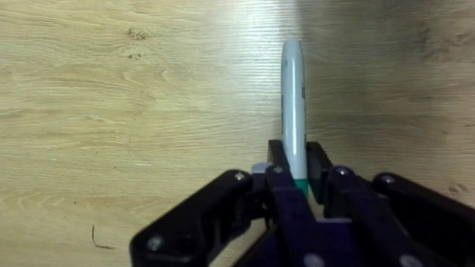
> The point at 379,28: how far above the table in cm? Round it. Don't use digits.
zero centimetres
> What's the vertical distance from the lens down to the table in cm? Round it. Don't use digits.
thirty-one centimetres
